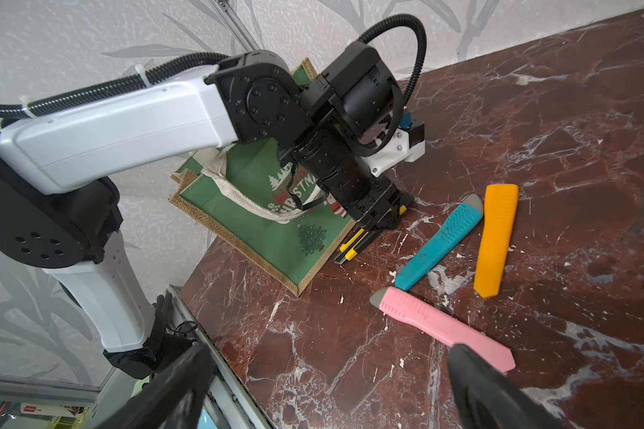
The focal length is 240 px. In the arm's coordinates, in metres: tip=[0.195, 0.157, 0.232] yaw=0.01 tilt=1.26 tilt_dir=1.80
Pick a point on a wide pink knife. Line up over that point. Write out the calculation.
Wide pink knife: at (391, 300)
Spot straight below the gripper: (456, 410)
Offset right in the image ~ -0.041 m
Offset up in the image ~ 0.107 m
Image right, in the arm's axes = (cos(yaw), sin(yaw)) = (cos(0.01), sin(0.01)) = (1.000, 0.010)
Image up, in the arm's axes = (-sin(yaw), cos(yaw)) = (-0.010, 1.000)
Move = offset right * image right + offset up * image up = -0.041 * (1.000, 0.010) + 0.107 * (-0.010, 1.000) = (-0.042, 0.107) m
Goal = tip + move = (0.195, 0.157) + (-0.042, 0.107) = (0.153, 0.264) m
Length of the move = sqrt((-0.042)**2 + 0.107**2) = 0.115 m
Lined up to begin with (within 0.02 m)? 0.115 >= 0.02, so no
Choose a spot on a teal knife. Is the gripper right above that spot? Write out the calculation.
Teal knife: at (465, 216)
Spot straight below the gripper: (456, 410)
Offset right in the image ~ 0.076 m
Offset up in the image ~ 0.186 m
Image right, in the arm's axes = (cos(yaw), sin(yaw)) = (cos(0.01), sin(0.01)) = (1.000, 0.010)
Image up, in the arm's axes = (-sin(yaw), cos(yaw)) = (-0.010, 1.000)
Move = offset right * image right + offset up * image up = 0.076 * (1.000, 0.010) + 0.186 * (-0.010, 1.000) = (0.074, 0.187) m
Goal = tip + move = (0.195, 0.157) + (0.074, 0.187) = (0.269, 0.344) m
Length of the move = sqrt(0.074**2 + 0.187**2) = 0.201 m
Lined up (within 0.02 m)? 0.201 >= 0.02, so no
